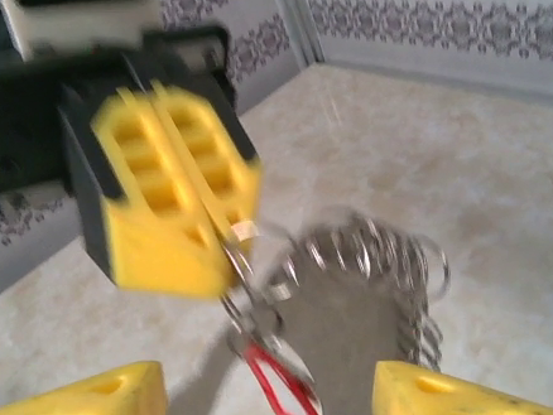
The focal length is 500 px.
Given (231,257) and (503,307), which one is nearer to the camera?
(231,257)

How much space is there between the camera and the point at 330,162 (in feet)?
2.233

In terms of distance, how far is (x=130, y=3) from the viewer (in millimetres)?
169

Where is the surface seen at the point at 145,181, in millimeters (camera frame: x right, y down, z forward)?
(-37, -8, 141)

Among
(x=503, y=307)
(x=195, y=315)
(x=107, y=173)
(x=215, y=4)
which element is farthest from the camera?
(x=215, y=4)

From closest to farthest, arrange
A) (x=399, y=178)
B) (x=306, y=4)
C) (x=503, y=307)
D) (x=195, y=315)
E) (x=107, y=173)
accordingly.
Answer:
(x=107, y=173) < (x=503, y=307) < (x=195, y=315) < (x=399, y=178) < (x=306, y=4)

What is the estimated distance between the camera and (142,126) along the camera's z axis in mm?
151

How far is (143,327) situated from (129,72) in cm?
45.8

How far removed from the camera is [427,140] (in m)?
0.641

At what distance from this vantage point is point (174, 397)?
1.582ft

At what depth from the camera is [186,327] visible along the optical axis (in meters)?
0.546

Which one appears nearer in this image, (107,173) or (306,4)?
(107,173)

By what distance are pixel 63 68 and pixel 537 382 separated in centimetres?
38.9

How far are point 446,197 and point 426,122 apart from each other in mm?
155

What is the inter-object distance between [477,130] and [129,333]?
487 mm

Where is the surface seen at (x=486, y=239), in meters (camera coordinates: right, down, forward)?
(0.207, 0.031, 0.493)

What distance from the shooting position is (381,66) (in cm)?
85.2

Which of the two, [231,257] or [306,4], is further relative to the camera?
[306,4]

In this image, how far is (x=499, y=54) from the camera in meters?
0.664

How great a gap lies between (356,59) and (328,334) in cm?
81.6

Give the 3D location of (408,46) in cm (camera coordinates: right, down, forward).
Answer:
(20.8, -25.5, 78.0)

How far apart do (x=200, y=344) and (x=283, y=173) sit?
0.909 ft

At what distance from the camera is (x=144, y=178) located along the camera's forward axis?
14.1 centimetres
